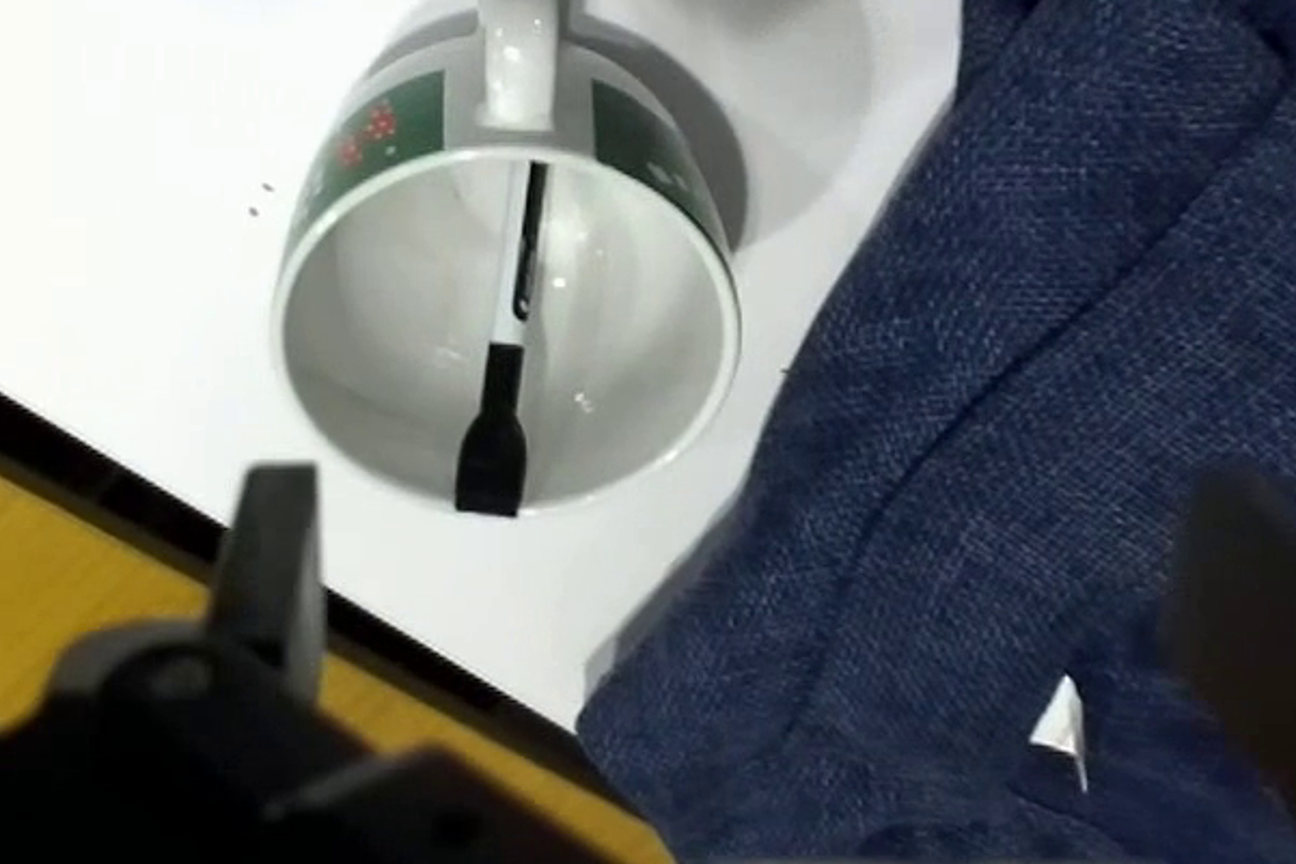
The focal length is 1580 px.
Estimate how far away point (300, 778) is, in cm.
9.9
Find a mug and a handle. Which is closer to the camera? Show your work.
Mug: at (503, 319), depth ≈ 46.1 cm
Handle: at (522, 18), depth ≈ 37.8 cm
Compare the depths: 37.8 < 46.1
Answer: handle
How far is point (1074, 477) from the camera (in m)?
0.479
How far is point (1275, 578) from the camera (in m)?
0.140
